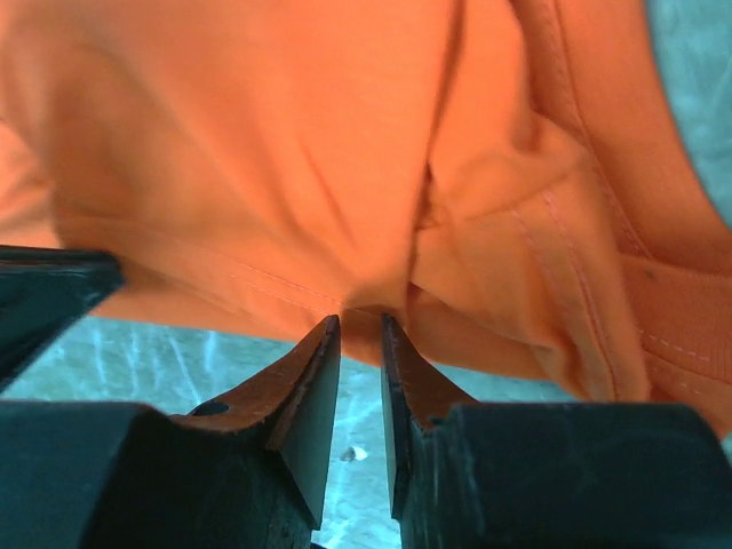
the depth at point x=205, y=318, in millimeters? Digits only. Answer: 191
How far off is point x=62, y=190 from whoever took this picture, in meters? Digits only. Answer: 0.177
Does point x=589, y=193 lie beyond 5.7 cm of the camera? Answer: Yes
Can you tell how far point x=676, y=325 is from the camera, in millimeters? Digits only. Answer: 113
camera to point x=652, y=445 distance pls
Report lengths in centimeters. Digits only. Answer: 3.2
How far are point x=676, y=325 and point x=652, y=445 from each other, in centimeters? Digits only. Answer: 9.9
